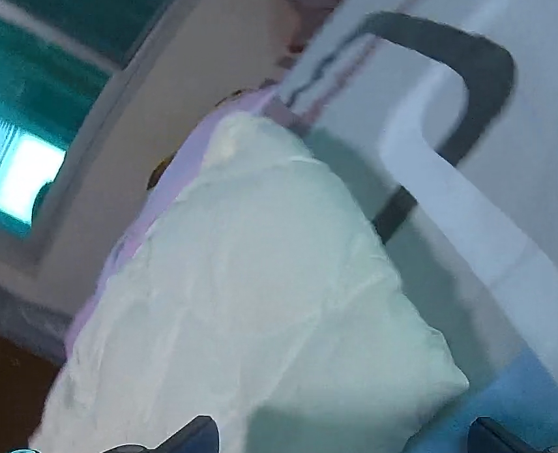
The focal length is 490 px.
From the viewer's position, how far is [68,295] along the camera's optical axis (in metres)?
1.924

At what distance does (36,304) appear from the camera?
1898mm

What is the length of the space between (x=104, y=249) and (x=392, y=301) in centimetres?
189.3

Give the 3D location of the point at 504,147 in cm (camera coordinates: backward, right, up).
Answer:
(-18.7, 9.2, 3.6)

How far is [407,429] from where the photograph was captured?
0.438 ft

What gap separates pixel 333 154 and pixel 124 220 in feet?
5.506

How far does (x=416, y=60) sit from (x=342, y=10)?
21.3 centimetres

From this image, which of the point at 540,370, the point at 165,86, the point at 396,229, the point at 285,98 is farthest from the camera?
the point at 165,86

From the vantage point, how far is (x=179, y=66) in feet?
5.594

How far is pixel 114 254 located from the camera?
0.855 metres

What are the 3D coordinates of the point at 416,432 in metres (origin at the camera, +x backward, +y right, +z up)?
(-0.136, 0.042, -0.063)

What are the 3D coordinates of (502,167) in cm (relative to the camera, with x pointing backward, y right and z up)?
(-18.2, 8.9, 2.6)

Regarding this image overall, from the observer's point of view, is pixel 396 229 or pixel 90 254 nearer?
pixel 396 229

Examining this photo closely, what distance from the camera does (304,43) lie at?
4.796 ft

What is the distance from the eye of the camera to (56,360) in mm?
1845

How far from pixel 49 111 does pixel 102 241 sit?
0.567 meters

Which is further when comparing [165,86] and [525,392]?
[165,86]

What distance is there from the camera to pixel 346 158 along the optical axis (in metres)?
0.294

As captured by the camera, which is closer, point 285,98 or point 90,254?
point 285,98

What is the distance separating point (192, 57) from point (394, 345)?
173.3 centimetres

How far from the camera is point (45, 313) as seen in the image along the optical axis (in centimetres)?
188.6

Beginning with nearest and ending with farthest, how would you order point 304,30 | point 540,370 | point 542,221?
point 540,370, point 542,221, point 304,30

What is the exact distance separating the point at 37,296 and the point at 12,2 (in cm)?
120.3
